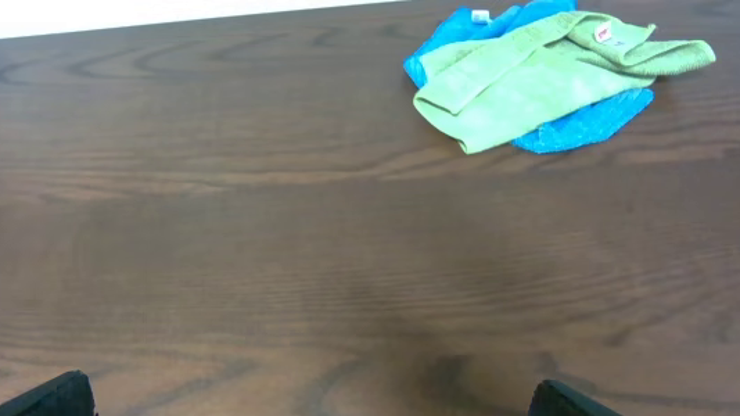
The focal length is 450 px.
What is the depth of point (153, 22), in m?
0.66
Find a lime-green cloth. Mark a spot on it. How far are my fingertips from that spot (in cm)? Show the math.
Where the fingertips would meet: at (306, 413), depth: about 9.5 cm
Lime-green cloth: at (510, 82), depth: about 46.4 cm
Forward = object depth - fingertip depth = 46.4 - 9.5 = 36.9 cm
Right of the fingertips: about 21.1 cm
Down from the fingertips: about -20.6 cm
Distance = sqrt(forward^2 + right^2 + down^2) = sqrt(36.9^2 + 21.1^2 + (-20.6)^2) = 47.2 cm
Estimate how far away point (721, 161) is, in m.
0.41
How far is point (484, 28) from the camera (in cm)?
54.6
